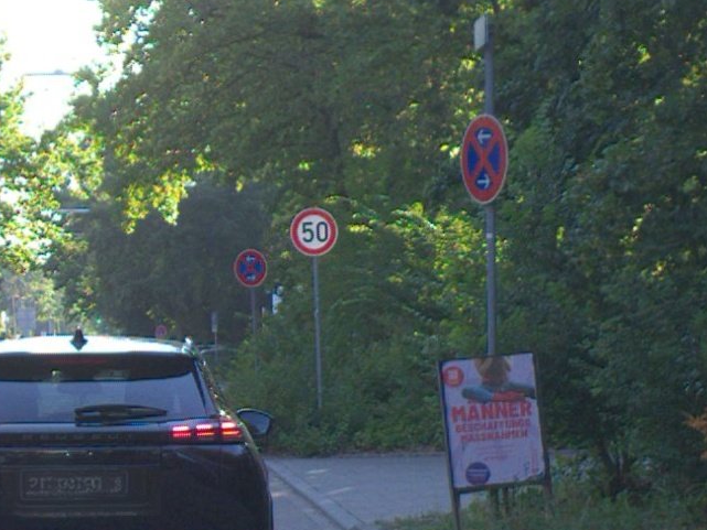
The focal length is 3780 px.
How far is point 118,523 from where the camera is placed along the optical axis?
53.2 ft

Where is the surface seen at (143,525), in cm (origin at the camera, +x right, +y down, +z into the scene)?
(-90, 111, 1624)

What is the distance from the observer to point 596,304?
2616 cm

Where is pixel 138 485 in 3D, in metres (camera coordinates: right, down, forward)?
(-0.92, 0.94, 16.15)

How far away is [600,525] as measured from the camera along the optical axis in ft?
77.7

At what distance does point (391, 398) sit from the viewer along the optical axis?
46883 mm

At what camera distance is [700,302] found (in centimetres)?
2439

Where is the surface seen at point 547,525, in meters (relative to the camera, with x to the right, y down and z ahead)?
(1.30, 1.73, 25.32)

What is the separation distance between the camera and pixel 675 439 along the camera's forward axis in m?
24.1

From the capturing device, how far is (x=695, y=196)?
21278 mm

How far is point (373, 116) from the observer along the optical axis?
57256 mm

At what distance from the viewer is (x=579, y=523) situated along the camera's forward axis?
25248 mm
